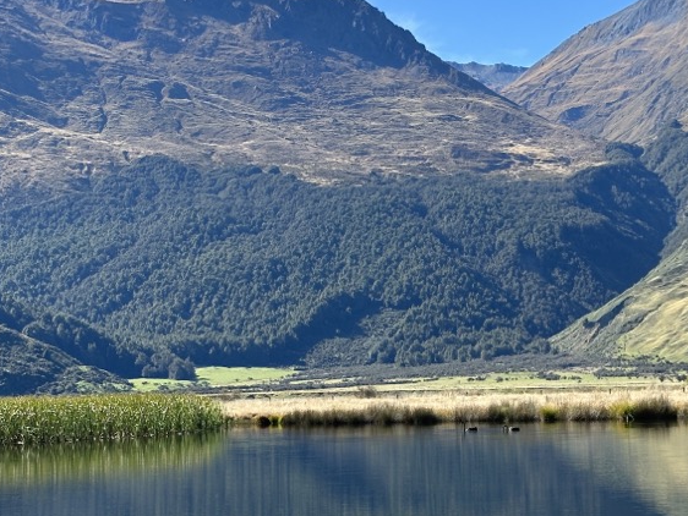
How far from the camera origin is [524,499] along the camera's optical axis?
55922 millimetres

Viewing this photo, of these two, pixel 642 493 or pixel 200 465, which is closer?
pixel 642 493

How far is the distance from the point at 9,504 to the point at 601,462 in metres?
29.5

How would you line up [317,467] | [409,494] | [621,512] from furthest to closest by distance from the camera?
1. [317,467]
2. [409,494]
3. [621,512]

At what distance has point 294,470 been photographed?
245 ft

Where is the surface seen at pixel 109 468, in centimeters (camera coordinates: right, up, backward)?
(-1255, -1136, -7558)

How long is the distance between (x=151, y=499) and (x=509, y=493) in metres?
15.2

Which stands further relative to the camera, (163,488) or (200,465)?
(200,465)

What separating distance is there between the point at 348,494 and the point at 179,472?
585 inches

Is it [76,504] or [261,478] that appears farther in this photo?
[261,478]

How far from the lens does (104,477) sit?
7020 centimetres

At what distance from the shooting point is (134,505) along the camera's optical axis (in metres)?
57.3

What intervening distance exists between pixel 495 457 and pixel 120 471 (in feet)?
67.3

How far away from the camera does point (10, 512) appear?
55847 mm

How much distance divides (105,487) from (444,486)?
15.7 meters

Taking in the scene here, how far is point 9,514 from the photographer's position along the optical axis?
55467 millimetres

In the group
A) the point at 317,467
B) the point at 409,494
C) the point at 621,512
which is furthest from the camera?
the point at 317,467

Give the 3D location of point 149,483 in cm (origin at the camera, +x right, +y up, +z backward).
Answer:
(-917, -1072, -6655)

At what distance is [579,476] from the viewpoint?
63677mm

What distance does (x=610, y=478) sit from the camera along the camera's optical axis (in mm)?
61779

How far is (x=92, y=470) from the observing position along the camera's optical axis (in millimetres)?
74883

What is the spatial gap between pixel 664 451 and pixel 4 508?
3605cm

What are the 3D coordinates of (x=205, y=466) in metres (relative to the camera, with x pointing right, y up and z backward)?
(-7.60, -11.47, -76.84)
